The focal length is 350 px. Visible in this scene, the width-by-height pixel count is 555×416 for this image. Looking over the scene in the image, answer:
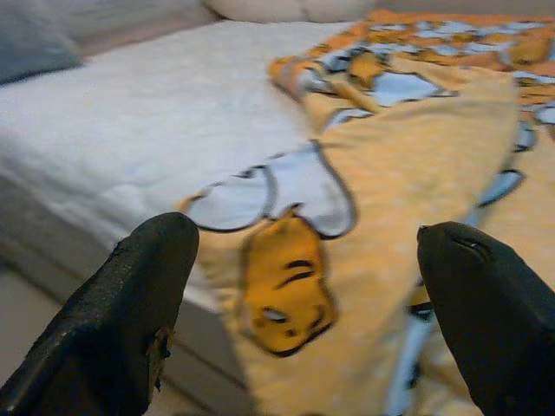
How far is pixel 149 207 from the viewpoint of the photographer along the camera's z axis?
53.2 cm

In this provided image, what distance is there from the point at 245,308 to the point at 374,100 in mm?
364

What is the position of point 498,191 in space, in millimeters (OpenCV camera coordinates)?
(228, -22, 369)

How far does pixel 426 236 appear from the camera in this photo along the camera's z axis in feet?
0.326

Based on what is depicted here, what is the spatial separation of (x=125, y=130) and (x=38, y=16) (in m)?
0.563

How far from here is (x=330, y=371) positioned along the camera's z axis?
0.289 meters

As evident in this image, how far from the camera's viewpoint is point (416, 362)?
283 mm

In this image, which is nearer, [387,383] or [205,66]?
[387,383]

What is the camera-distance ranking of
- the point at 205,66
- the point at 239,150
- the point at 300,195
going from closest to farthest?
1. the point at 300,195
2. the point at 239,150
3. the point at 205,66

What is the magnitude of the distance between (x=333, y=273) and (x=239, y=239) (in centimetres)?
9.0

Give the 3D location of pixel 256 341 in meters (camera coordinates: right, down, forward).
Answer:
(-0.023, 0.113, 0.307)

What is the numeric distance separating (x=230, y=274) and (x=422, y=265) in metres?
0.244

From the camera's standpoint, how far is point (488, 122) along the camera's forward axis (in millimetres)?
419

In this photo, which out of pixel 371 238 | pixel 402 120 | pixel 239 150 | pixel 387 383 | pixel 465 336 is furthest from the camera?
pixel 239 150

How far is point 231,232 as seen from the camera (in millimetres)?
329

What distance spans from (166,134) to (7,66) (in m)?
0.607

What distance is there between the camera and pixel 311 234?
1.074ft

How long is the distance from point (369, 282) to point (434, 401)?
102 mm

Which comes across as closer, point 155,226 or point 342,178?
point 155,226

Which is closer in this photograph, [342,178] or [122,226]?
[342,178]

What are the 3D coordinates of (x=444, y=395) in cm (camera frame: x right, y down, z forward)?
(12.9, 14.6, 27.9)

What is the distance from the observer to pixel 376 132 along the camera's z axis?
43.6cm

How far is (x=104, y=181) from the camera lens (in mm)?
600
